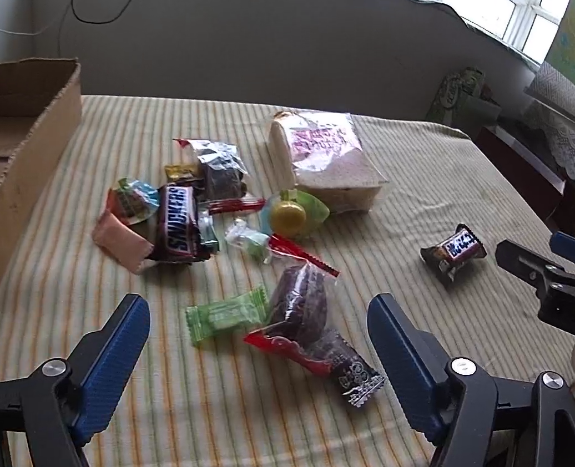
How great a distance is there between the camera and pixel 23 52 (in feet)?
1.577

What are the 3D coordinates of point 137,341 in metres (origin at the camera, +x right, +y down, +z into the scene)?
(-0.047, 0.036, 0.099)

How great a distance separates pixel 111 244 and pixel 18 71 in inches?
9.22

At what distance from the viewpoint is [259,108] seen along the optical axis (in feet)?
1.280

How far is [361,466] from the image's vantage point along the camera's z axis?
0.150 meters

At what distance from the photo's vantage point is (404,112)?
944mm

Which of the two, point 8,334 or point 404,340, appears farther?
point 8,334

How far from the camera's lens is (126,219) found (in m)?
0.212

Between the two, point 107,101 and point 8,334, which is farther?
point 107,101

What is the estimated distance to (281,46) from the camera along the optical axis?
2.301 ft

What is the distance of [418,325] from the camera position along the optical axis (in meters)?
0.228

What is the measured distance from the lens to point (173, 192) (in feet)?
0.751

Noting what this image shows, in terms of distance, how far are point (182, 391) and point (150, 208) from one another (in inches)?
4.83

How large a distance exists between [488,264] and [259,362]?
0.246 m

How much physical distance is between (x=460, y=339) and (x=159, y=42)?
0.746 metres

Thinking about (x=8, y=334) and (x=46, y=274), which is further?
(x=46, y=274)

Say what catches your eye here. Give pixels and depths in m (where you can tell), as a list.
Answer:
- clear wrapper (304, 309)
- bagged bread loaf (324, 159): 0.283 m
- green candy (226, 315): 0.190 m
- yellow-lidded jelly cup (289, 216): 0.244 m

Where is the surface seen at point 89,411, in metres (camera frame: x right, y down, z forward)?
(-0.045, 0.043, 0.062)
